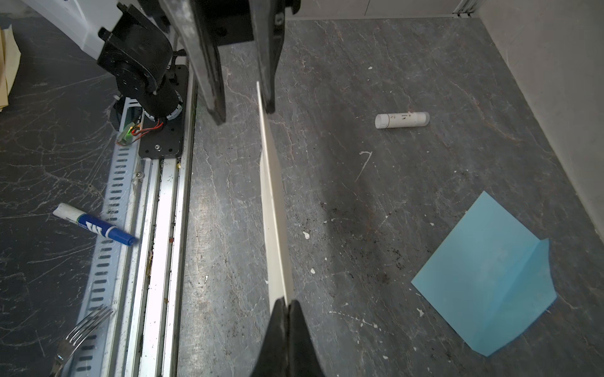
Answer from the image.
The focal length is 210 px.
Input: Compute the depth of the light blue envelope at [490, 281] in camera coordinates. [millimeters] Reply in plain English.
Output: Its depth is about 333mm.
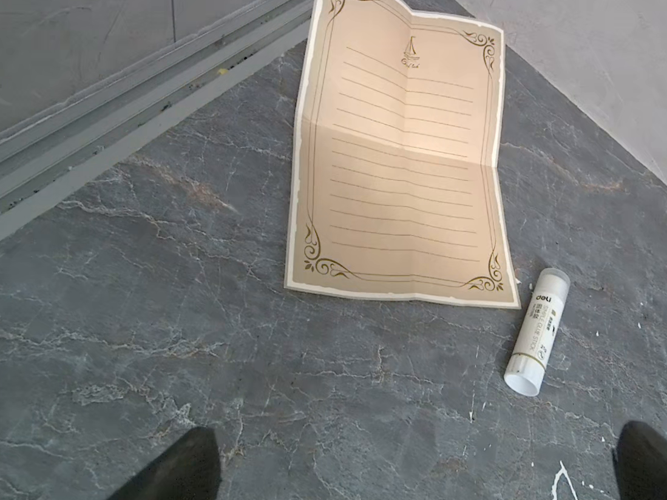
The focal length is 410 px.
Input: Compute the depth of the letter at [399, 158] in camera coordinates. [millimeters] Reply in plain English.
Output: Its depth is about 341mm.
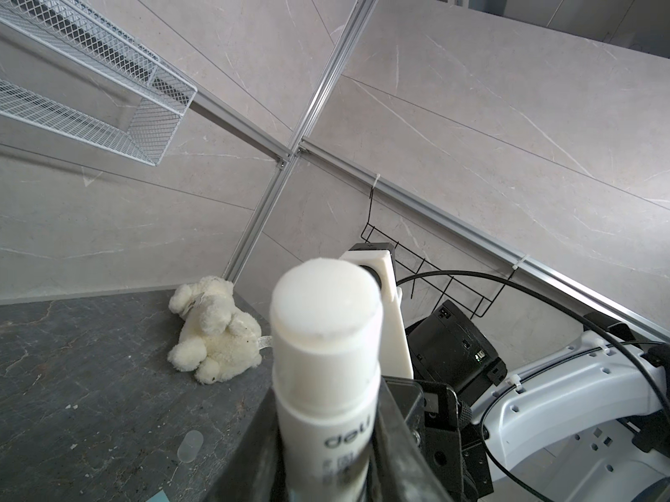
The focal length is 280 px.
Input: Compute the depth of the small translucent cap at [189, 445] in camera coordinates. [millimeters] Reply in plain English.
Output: Its depth is about 403mm.
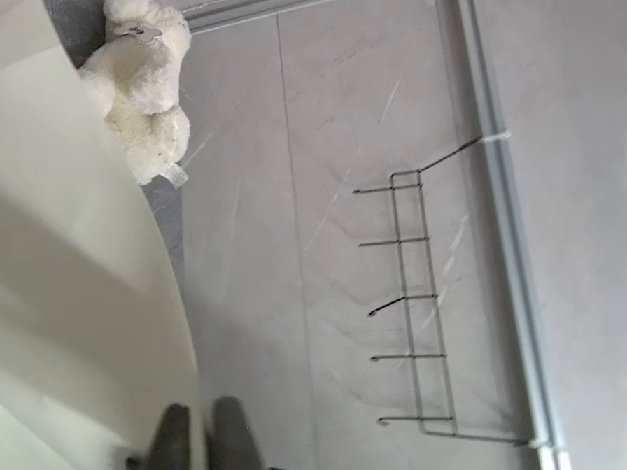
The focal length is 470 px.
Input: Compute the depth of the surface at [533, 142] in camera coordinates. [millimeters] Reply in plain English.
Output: Its depth is about 741mm.
